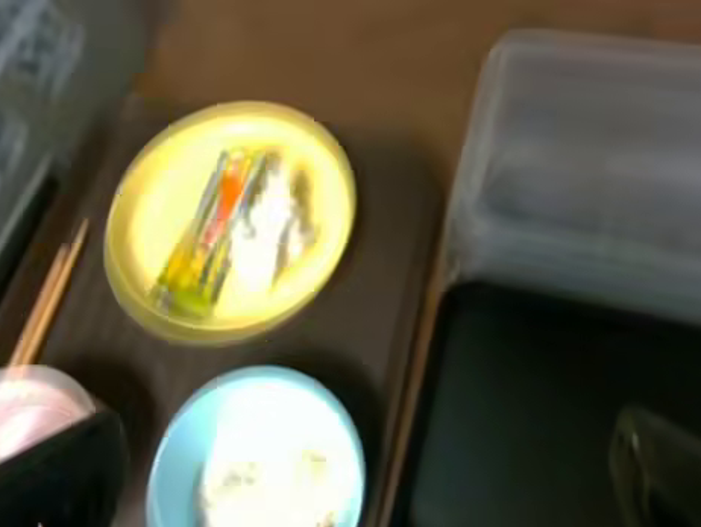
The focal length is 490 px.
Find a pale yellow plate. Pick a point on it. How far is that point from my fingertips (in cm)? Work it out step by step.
Where the fingertips would meet: pixel (357, 452), depth ≈ 9.5 cm
Pale yellow plate: pixel (166, 179), depth ≈ 39.1 cm
Ahead = object depth - fingertip depth = 39.1 - 9.5 = 29.6 cm
Right of the fingertips ≈ -15.3 cm
Down from the fingertips ≈ -10.7 cm
Straight-line distance = √(ahead² + right² + down²) = √(29.6² + (-15.3)² + (-10.7)²) = 35.0 cm
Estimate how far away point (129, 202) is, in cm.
37.9
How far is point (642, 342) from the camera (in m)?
0.320
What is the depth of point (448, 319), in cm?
33.5
